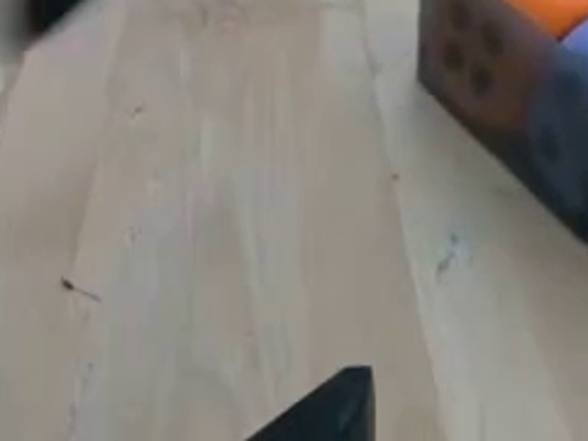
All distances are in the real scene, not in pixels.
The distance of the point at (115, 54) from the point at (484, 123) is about 20.5 centimetres.
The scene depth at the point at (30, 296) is 32.4 centimetres.
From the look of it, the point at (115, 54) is 45.7 centimetres from the camera.
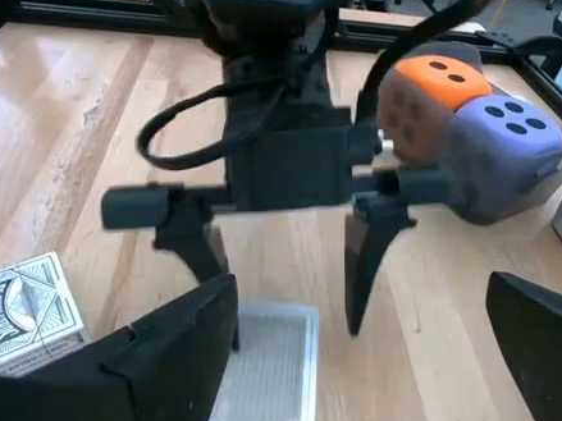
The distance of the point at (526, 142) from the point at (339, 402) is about 24.0 centimetres.
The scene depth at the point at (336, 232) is 34.0 centimetres.
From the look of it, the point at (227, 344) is 9.8 centimetres from the camera.
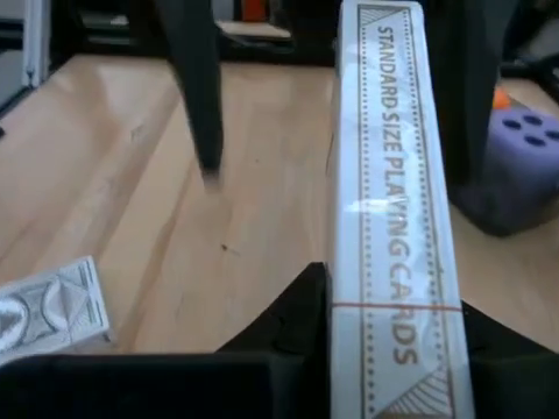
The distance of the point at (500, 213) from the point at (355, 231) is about 29.9 centimetres.
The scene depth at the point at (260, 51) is 57.7 centimetres.
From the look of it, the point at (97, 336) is 24.3 centimetres from the camera.
